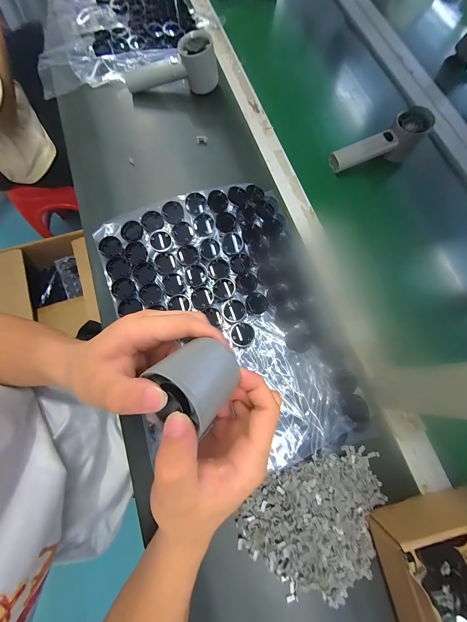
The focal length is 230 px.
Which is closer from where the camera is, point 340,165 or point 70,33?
point 340,165

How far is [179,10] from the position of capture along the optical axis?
0.48 metres

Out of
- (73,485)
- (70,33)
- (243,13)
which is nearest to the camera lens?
(73,485)

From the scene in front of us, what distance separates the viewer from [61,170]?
0.67 m

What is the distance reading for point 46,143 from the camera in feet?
1.98

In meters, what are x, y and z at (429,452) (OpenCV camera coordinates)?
(0.225, 0.163, 0.264)

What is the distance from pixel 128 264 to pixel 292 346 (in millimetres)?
244

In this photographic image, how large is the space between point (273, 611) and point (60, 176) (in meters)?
1.00

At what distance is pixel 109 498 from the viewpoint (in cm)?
34.6

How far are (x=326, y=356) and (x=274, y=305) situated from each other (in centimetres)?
9.2

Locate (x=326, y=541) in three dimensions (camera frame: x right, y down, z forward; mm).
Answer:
(94, 234, 233)

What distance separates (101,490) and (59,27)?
839mm

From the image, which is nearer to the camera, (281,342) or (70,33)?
(281,342)

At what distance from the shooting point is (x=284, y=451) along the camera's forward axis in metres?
0.26

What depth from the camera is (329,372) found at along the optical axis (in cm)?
28.6

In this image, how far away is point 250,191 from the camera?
34.8 centimetres

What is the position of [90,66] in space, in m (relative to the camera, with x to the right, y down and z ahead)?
(-0.258, -0.441, 0.414)

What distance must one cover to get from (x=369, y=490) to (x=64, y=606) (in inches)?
18.94

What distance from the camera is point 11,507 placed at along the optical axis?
220 millimetres

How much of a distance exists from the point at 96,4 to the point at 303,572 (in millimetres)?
967

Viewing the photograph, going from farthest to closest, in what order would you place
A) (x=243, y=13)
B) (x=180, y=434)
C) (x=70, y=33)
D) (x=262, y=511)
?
(x=243, y=13), (x=70, y=33), (x=262, y=511), (x=180, y=434)

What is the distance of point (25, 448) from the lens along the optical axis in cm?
26.0

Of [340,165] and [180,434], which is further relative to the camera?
[340,165]
